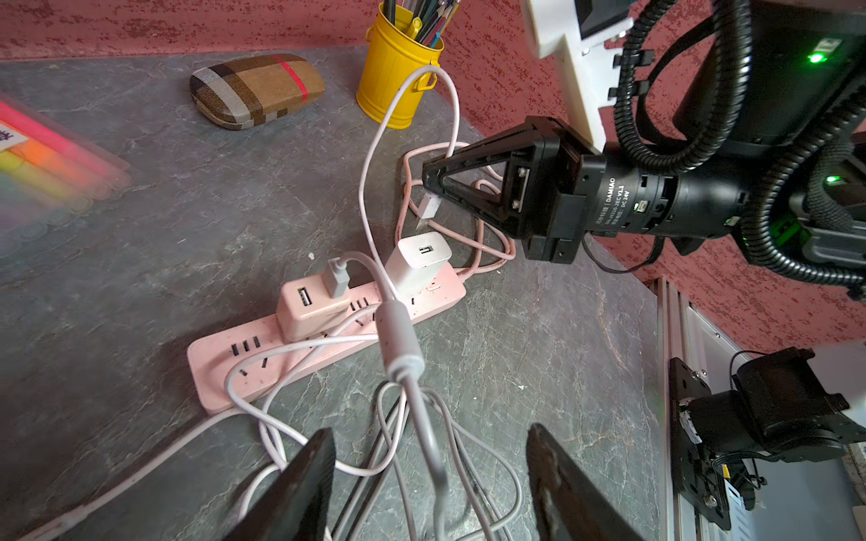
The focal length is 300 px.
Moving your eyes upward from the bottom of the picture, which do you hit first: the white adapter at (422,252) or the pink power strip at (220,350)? the pink power strip
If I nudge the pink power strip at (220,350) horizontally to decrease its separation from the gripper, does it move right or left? right
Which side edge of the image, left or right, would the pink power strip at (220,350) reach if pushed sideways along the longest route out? right
